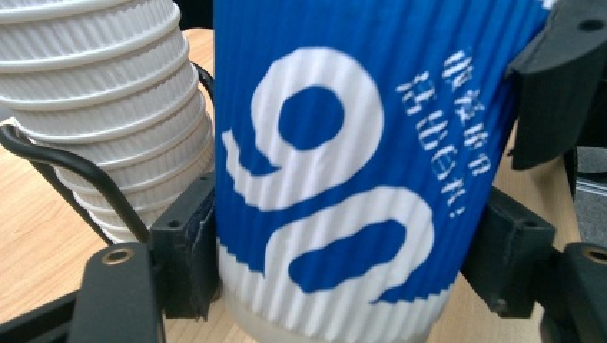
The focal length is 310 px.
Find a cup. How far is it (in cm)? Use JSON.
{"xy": [365, 93], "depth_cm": 4.7}
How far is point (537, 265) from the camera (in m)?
0.067
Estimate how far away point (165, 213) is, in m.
0.073
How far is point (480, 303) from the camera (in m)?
0.192
